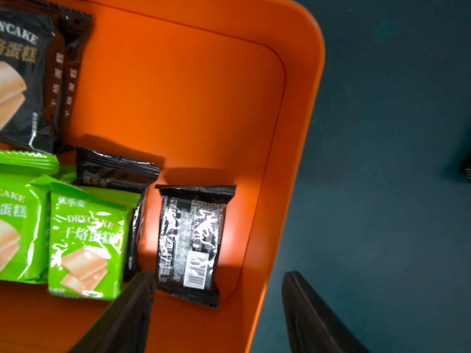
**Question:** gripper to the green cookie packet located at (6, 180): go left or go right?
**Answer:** left

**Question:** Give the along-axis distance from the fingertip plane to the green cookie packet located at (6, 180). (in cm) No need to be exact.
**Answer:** 4 centimetres

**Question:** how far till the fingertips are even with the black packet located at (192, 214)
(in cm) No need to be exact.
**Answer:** 5 centimetres

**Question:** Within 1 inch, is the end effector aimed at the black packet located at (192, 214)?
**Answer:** yes

